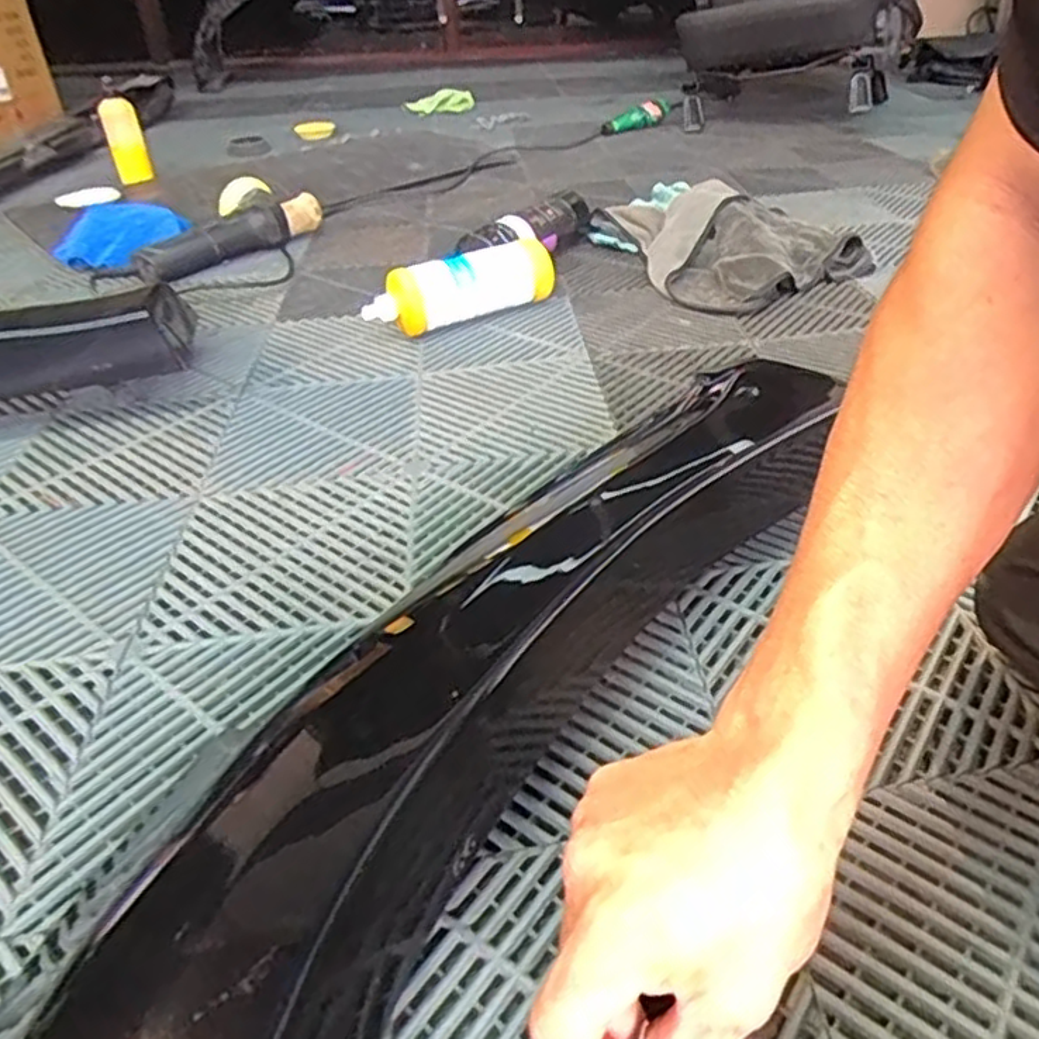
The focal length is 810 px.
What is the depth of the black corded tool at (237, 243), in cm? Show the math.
Edge pixels: (133, 269), (322, 209)
True span across the line of sight: about 31.0 cm
Apparent span = sqrt((322 - 133)^2 + (269 - 209)^2) = 198 px
Distance = focal length * true span / apparent span = 810 * 31.0 / 198 = 126.8 cm
